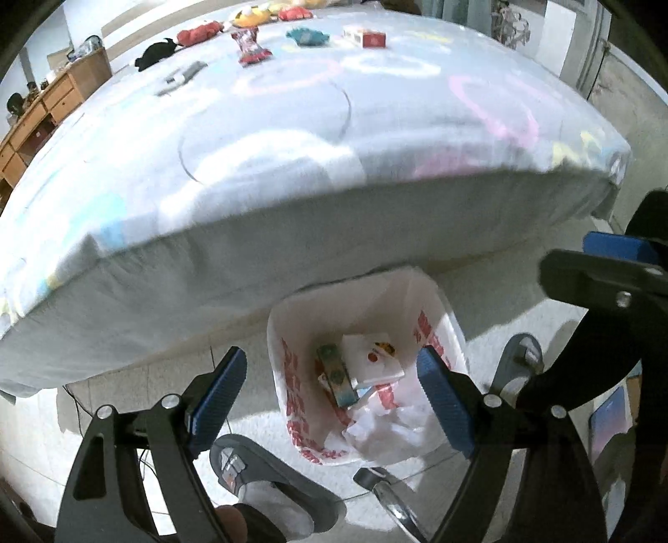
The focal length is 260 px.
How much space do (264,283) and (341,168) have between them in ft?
0.454

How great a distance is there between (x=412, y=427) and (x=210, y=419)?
0.838ft

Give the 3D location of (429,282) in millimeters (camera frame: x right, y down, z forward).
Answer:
(131, 1, 324)

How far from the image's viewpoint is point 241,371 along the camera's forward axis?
0.349 ft

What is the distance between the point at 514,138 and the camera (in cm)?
13.4

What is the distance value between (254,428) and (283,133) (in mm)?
516

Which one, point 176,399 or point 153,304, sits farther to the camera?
point 153,304

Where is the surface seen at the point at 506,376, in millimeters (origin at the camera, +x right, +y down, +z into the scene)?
(386, 211, 439)

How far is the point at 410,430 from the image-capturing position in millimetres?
247

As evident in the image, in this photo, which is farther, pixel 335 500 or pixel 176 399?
pixel 335 500

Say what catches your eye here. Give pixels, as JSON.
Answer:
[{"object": "red-and-white box", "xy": [365, 39]}, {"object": "teal crumpled wrapper", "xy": [307, 35]}, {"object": "red snack wrapper", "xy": [250, 48]}]

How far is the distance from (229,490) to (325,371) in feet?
1.017

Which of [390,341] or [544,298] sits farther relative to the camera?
[544,298]

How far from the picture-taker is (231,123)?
0.124 metres

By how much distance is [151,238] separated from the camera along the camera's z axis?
0.102m

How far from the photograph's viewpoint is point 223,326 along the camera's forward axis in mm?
302

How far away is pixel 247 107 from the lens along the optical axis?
0.429 feet

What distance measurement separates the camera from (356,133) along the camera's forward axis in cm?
11.9
